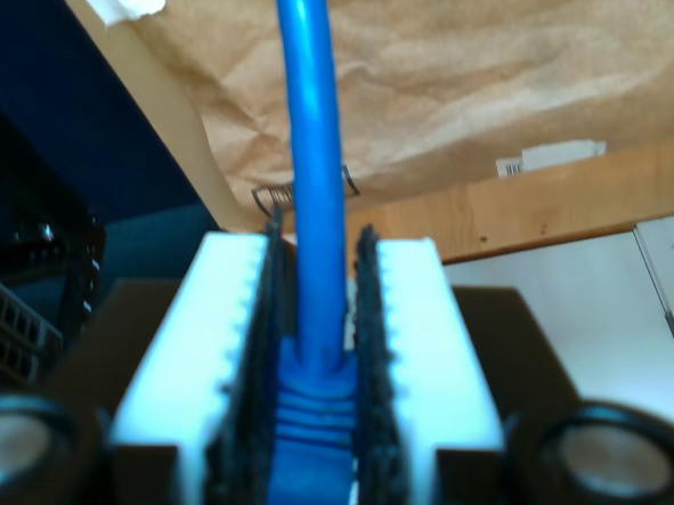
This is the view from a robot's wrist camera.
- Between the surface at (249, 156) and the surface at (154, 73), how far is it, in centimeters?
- ~8.6 cm
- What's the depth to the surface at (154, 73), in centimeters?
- Somewhere near 47.7 cm.
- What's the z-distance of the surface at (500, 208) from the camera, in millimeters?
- 709 mm from the camera.
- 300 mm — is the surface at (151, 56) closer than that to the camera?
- no
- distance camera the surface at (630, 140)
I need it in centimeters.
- Looks like 50.6 cm.
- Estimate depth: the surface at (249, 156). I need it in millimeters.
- Estimated at 510 mm.
